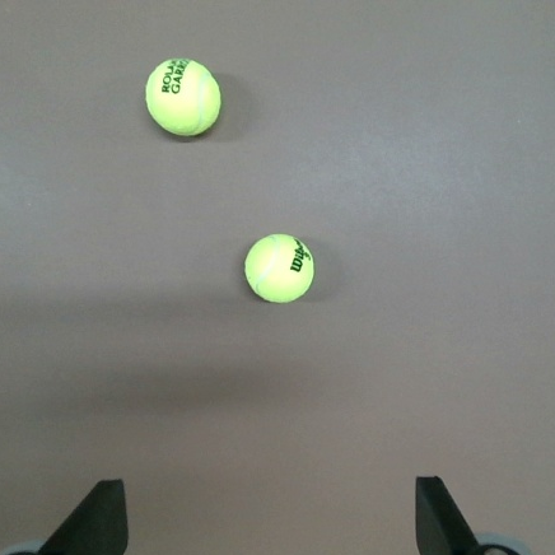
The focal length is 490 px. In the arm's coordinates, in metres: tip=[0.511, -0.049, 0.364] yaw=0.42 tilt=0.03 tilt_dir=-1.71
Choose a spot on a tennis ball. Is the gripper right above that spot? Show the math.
Tennis ball: at (182, 94)
Spot straight below the gripper: (296, 313)
Gap right in the picture: about -0.096 m
Gap up in the picture: about 0.208 m
Picture right, in the arm's axes = (cos(yaw), sin(yaw)) = (cos(0.42), sin(0.42)) = (0.913, 0.408)
Picture up, in the arm's axes = (-sin(yaw), cos(yaw)) = (-0.408, 0.913)
Move = gap right * picture right + gap up * picture up = -0.096 * (0.913, 0.408) + 0.208 * (-0.408, 0.913) = (-0.173, 0.151) m
New position = tip + move = (0.511, -0.049) + (-0.173, 0.151) = (0.338, 0.102) m
Distance to move = sqrt((-0.173)^2 + 0.151^2) = 0.230 m
Lined up (within 0.02 m)? 0.230 >= 0.02, so no
